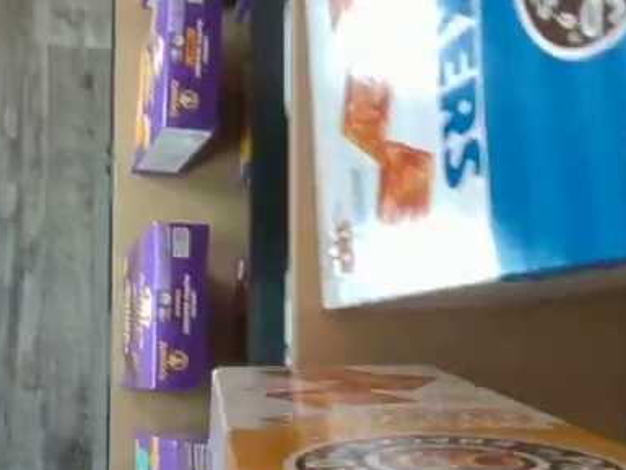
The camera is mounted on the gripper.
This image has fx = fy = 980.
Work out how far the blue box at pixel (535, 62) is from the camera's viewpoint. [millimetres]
222 millimetres.
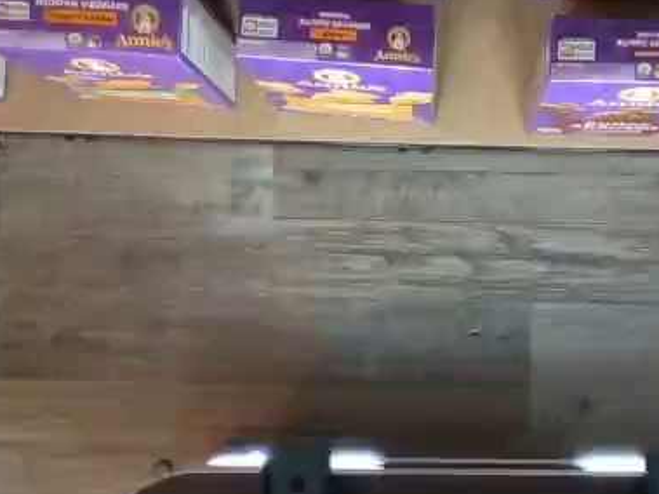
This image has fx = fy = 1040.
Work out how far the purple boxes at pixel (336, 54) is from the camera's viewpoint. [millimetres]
747 millimetres.
